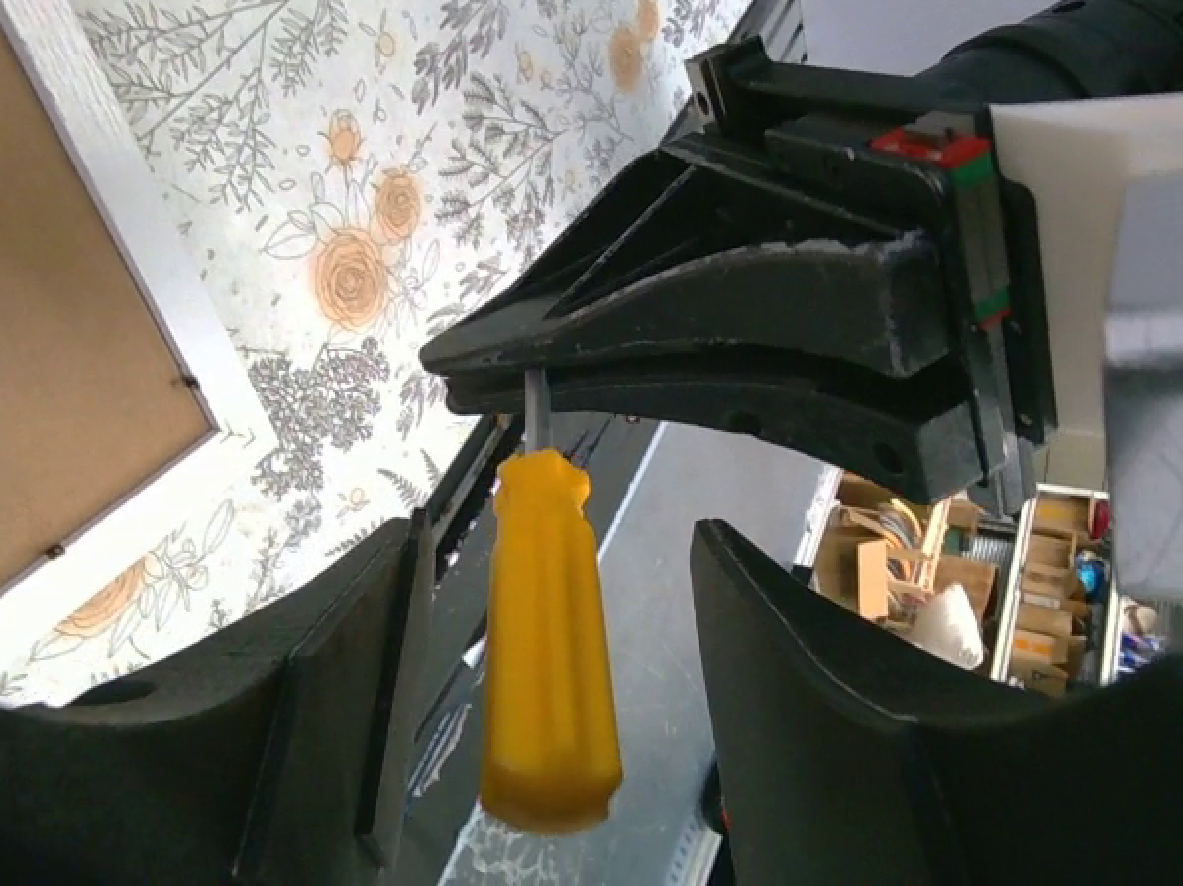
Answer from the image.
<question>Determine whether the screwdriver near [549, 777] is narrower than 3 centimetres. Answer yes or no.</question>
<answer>Yes</answer>
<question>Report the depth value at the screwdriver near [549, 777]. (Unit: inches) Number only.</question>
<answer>3.9</answer>
